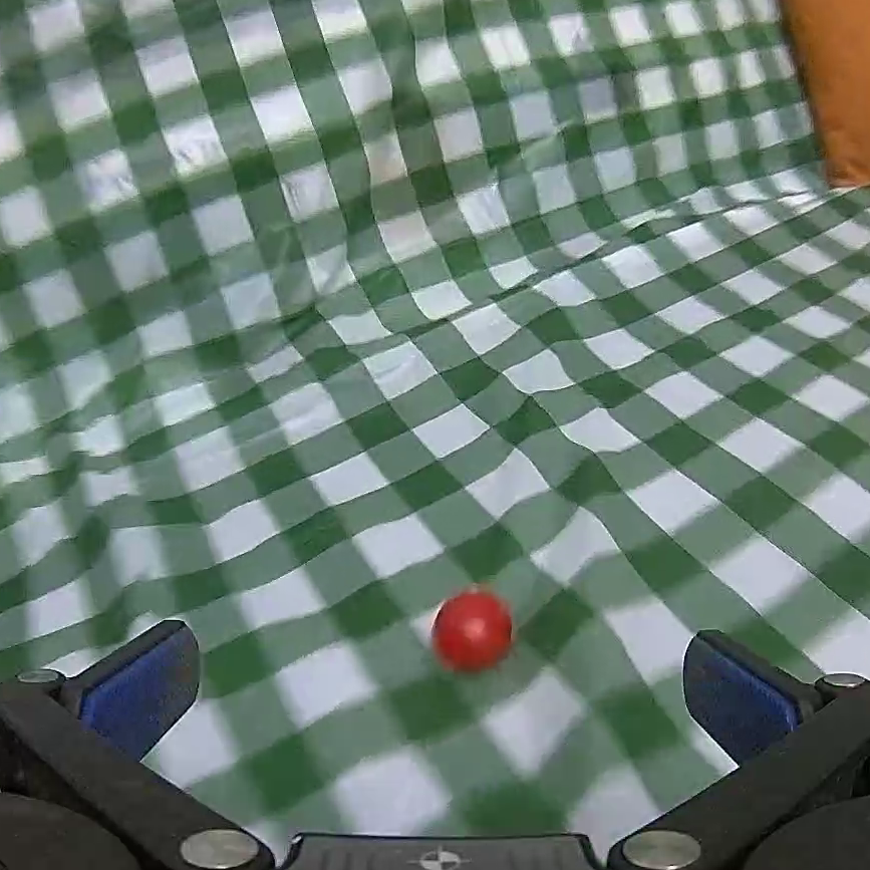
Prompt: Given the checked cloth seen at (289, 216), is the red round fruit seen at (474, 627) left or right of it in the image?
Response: right

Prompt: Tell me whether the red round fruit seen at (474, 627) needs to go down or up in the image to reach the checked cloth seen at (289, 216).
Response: up

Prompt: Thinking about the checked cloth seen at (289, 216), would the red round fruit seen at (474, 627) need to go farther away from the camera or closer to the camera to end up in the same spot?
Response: farther

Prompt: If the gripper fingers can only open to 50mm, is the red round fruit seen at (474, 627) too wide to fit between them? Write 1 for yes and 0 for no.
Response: 0

